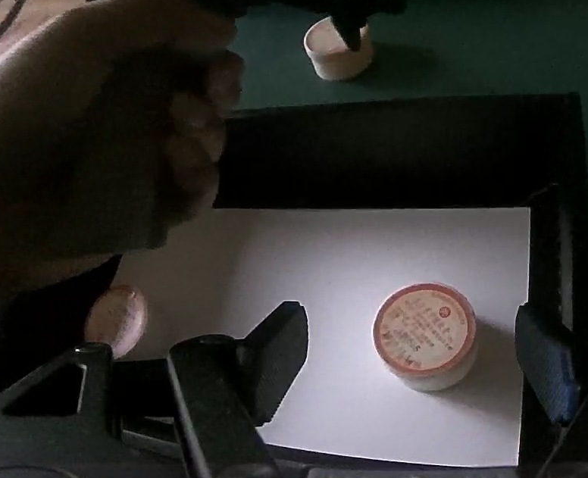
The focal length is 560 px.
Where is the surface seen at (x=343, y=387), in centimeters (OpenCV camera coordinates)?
(1.9, 6.2, 23.2)

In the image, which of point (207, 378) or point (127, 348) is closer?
point (207, 378)

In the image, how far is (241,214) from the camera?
300mm

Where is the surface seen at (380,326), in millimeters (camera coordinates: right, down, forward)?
(32, 34, 213)

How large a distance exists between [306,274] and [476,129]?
103 millimetres

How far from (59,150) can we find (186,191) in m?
0.048

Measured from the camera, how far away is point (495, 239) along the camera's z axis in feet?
0.785

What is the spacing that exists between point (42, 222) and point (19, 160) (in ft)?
0.065

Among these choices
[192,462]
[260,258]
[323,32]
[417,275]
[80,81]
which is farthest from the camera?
[323,32]

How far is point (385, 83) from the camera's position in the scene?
31.8 centimetres

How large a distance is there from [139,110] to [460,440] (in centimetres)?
16.4

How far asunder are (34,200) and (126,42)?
0.053 m

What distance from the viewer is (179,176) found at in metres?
0.184

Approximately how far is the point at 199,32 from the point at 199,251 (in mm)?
144

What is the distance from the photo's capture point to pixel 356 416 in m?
0.224

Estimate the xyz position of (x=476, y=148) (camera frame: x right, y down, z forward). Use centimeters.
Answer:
(7.8, -3.9, 23.2)

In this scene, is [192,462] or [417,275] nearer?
[192,462]

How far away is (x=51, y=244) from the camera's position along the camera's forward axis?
0.520 ft

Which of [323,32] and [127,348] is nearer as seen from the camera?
[127,348]

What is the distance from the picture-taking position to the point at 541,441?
0.188 meters

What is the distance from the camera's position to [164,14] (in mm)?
161

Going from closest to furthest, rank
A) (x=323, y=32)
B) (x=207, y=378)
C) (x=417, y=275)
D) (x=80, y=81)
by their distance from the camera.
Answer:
(x=207, y=378), (x=80, y=81), (x=417, y=275), (x=323, y=32)

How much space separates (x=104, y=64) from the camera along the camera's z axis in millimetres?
153
